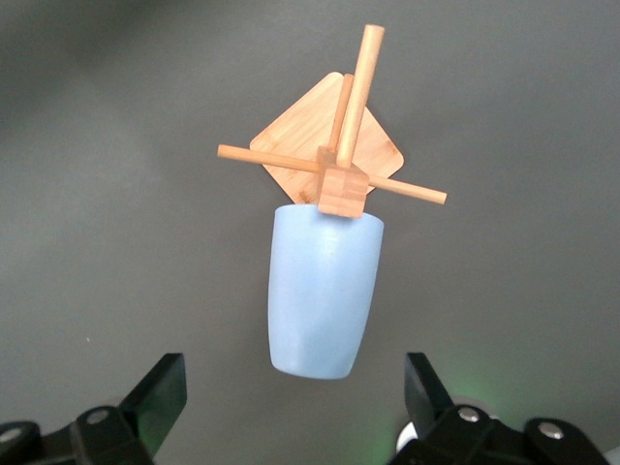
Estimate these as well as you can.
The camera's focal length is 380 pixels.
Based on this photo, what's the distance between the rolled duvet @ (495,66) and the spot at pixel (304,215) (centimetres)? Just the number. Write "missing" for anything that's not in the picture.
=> missing
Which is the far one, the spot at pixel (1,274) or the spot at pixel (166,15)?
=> spot at pixel (1,274)
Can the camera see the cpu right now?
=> no
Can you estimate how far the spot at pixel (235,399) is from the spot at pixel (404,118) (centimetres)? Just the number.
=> 52.9
